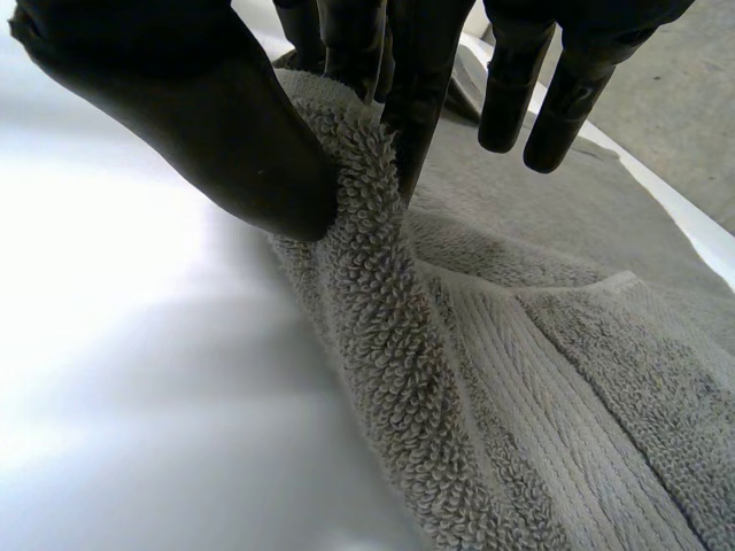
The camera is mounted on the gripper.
lens-to-pixel 156,403 distance (inches)	4.9
pixel 728,161 minus pixel 39,240 depth (inches)	17.6
pixel 588,124 depth (from camera) (inches)	28.5
pixel 154,276 camera range (inches)	6.0
camera range to pixel 141,411 (inches)	4.8
